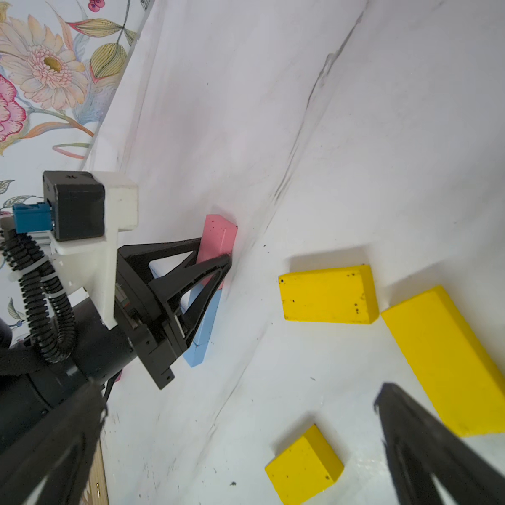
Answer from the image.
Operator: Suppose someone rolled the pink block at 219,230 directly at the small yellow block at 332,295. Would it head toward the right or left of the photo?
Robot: right
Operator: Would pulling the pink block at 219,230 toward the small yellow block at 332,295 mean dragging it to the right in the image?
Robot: yes
